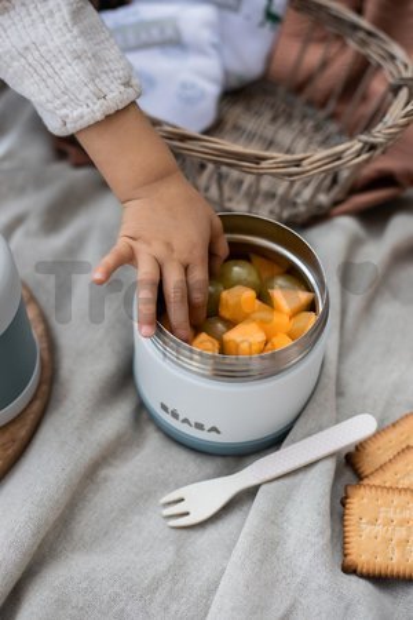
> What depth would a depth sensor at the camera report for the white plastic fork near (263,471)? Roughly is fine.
That's 55cm.
